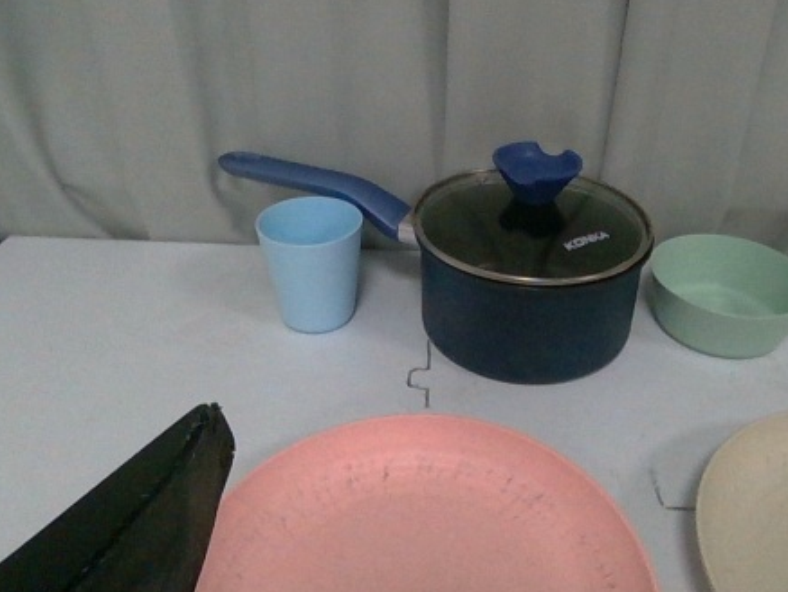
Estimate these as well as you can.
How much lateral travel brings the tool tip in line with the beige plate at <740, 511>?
15.8 cm right, more or less.
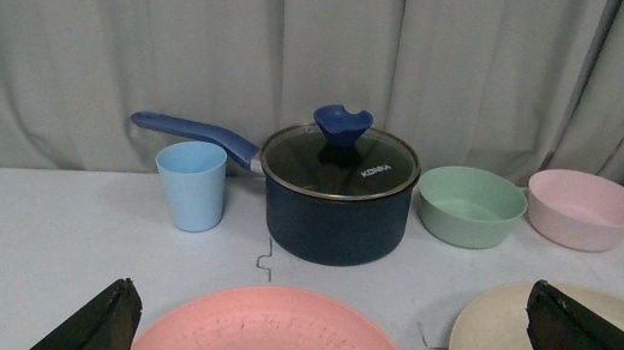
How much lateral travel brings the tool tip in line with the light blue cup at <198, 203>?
9.6 cm left, more or less.
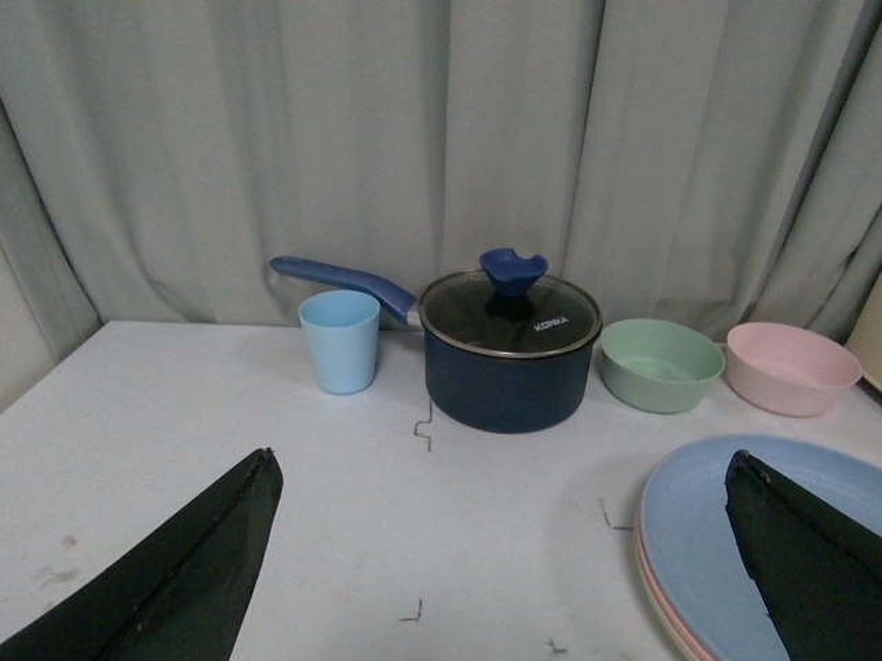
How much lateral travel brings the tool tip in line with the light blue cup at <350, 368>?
9.4 cm left, more or less.
